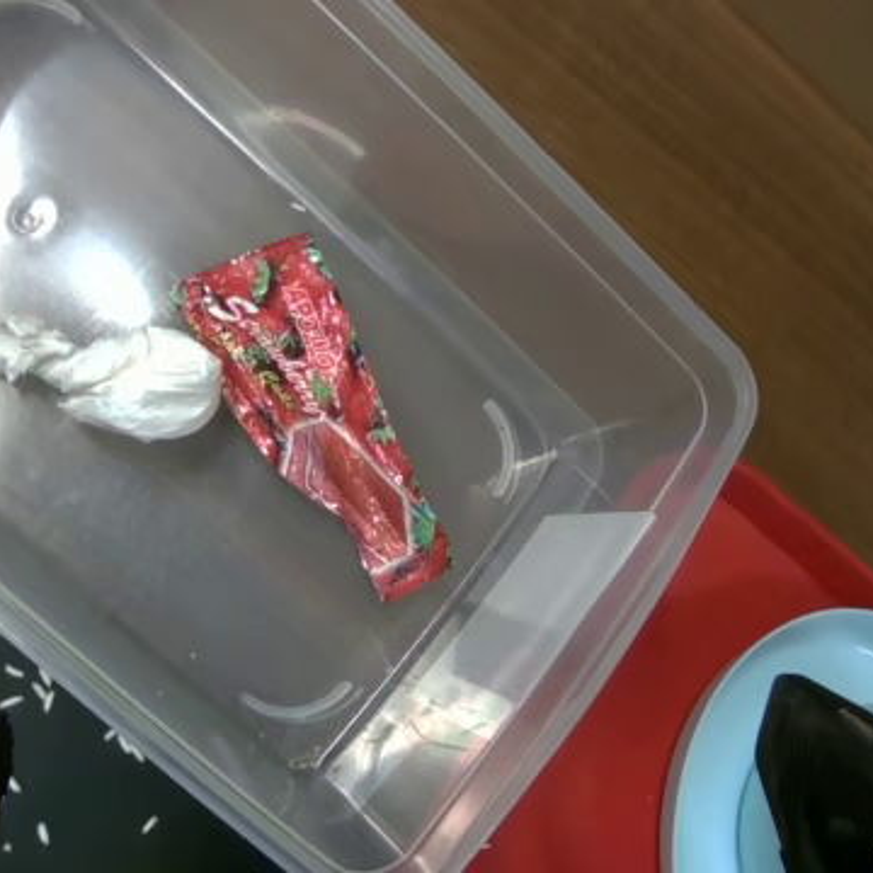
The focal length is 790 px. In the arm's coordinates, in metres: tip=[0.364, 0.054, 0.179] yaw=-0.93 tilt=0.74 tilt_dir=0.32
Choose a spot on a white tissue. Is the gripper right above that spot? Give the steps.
White tissue: at (137, 379)
Spot straight below the gripper: (231, 657)
Offset right in the picture ≈ -0.037 m
Offset up in the picture ≈ 0.085 m
Picture right, in the arm's axes = (cos(yaw), sin(yaw)) = (cos(-0.93), sin(-0.93)) = (0.598, -0.802)
Picture up, in the arm's axes = (-sin(yaw), cos(yaw)) = (0.802, 0.598)
Move = offset right · picture right + offset up · picture up = -0.037 · (0.598, -0.802) + 0.085 · (0.802, 0.598) = (0.046, 0.081) m
Target = tip + move = (0.364, 0.054) + (0.046, 0.081) = (0.410, 0.135) m
Distance to move = √(0.046² + 0.081²) = 0.093 m
Lined up (within 0.02 m)? 0.093 ≥ 0.02, so no
